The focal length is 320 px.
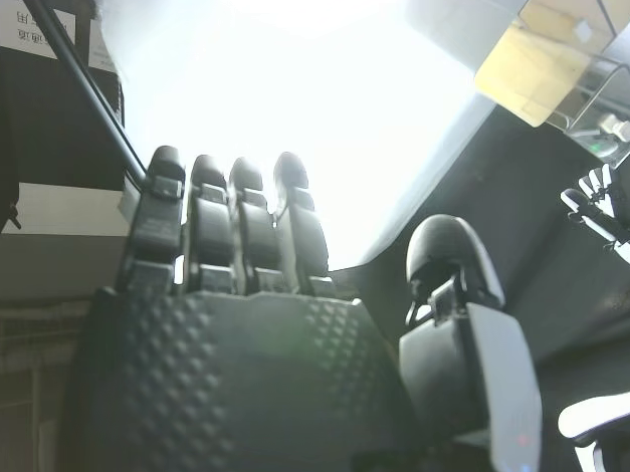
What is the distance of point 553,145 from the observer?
0.84m

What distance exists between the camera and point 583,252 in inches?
31.01

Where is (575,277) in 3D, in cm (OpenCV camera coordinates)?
(67.1, 10.6, 78.9)

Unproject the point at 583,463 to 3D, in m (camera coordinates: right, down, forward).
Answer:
(0.432, 0.364, 0.457)

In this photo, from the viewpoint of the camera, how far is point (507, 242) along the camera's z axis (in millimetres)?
869

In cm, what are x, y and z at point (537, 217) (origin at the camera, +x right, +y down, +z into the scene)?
(59.7, -5.1, 84.4)

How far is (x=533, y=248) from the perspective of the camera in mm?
841

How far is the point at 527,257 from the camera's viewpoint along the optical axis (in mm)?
844

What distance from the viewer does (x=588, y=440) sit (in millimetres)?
475

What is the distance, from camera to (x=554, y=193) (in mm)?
831

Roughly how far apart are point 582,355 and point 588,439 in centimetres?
38.0

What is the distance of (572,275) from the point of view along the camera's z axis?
0.79 m

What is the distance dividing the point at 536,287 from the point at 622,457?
1.483 ft

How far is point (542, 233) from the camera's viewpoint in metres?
0.83
